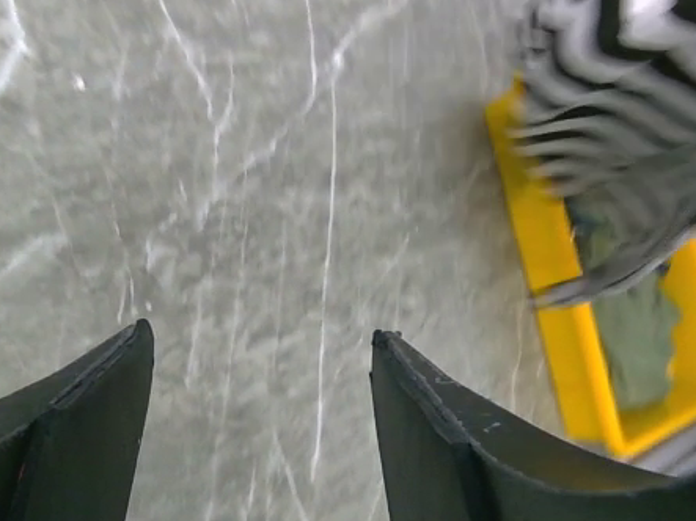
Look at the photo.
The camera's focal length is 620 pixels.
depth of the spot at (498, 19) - 0.704 meters.
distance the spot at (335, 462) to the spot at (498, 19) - 0.516 meters.
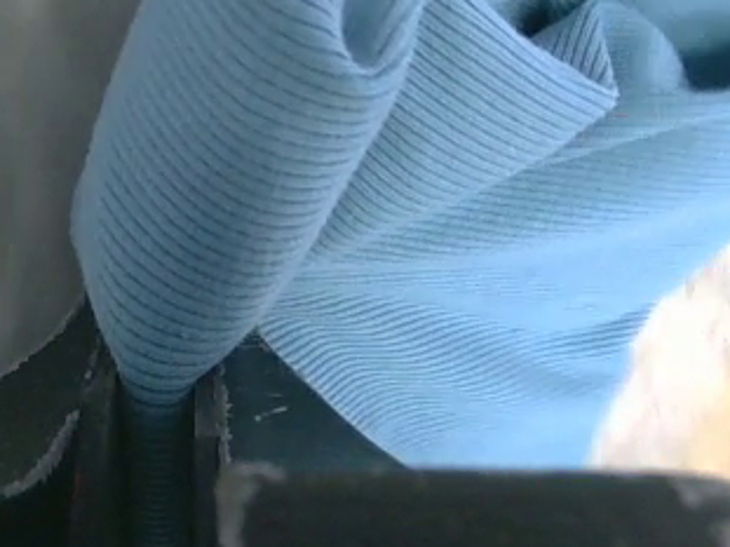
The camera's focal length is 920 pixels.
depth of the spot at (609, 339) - 0.224 meters.
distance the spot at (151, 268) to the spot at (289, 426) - 0.028 meters.
